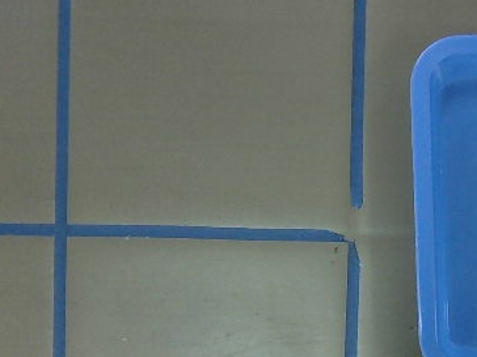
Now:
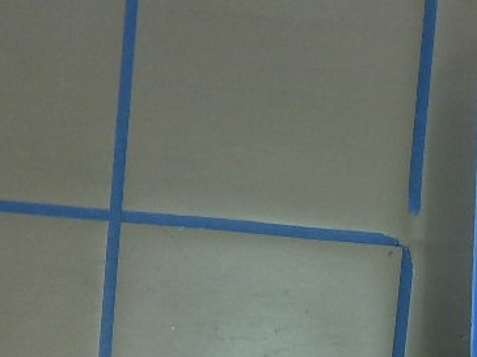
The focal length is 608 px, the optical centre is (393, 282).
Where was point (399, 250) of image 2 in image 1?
[344, 245]
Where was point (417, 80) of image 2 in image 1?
[350, 74]
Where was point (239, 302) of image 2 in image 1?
[188, 309]
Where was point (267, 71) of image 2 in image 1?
[202, 76]
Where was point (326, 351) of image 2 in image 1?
[279, 351]
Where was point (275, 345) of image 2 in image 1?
[228, 350]
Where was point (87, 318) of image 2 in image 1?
[38, 335]
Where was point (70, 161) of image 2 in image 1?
[12, 180]
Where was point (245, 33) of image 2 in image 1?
[177, 40]
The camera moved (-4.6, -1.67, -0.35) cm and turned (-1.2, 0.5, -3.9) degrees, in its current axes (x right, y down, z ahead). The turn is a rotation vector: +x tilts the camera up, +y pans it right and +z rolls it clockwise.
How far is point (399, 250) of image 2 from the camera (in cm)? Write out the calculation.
Match in image 1: (344, 245)
Lens distortion: small
Corrected for the turn = (344, 245) rotated by (1.2, -0.5, 3.9) degrees = (342, 229)
Disparity in x = 342 - 399 = -57 px
Pixels from centre = 342 - 393 = -51 px
Depth = (focal length · move right - pixels from centre · move ahead) / disparity = (608 · (-4.6) - (-51) · (-0.35)) / (-57) = (-2796.8 - 17.85) / (-57) = -2814.65 / (-57) = 49.4 cm
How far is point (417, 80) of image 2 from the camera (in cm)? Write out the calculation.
Match in image 1: (350, 74)
Lens distortion: small
Corrected for the turn = (350, 74) rotated by (1.2, -0.5, 3.9) degrees = (359, 57)
Disparity in x = 359 - 417 = -58 px
Pixels from centre = 359 - 393 = -34 px
Depth = (focal length · move right - pixels from centre · move ahead) / disparity = (608 · (-4.6) - (-34) · (-0.35)) / (-58) = (-2796.8 - 11.9) / (-58) = -2808.7 / (-58) = 48.4 cm
